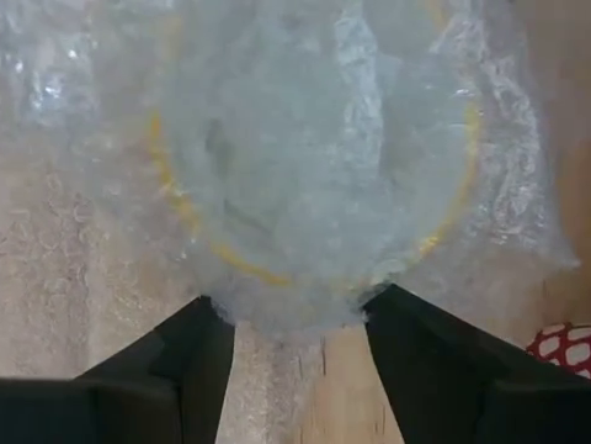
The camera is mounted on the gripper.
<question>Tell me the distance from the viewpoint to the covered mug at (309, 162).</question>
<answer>It's roughly 12.4 centimeters from the lens.</answer>
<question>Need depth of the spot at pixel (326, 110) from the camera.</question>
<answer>I'd say 12.8 centimeters.</answer>
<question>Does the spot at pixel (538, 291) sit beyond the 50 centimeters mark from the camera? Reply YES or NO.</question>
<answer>NO.</answer>
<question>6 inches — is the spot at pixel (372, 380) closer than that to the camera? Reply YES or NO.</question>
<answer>NO.</answer>
